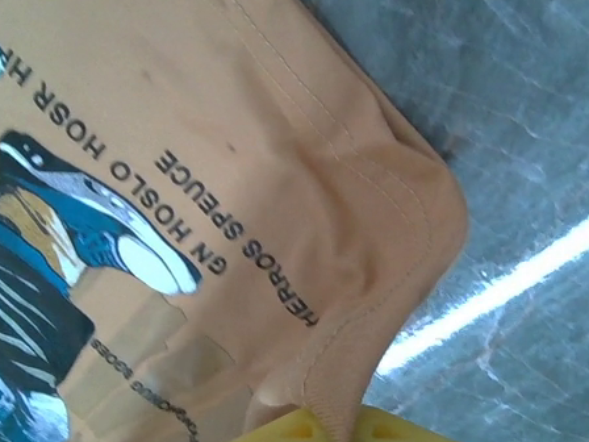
| the spot at pixel column 477, row 436 observed depth | 7.2 inches |
| the spot at pixel column 24, row 241 depth | 8.1 inches |
| the spot at pixel column 434, row 91 range from camera | 5.3 inches |
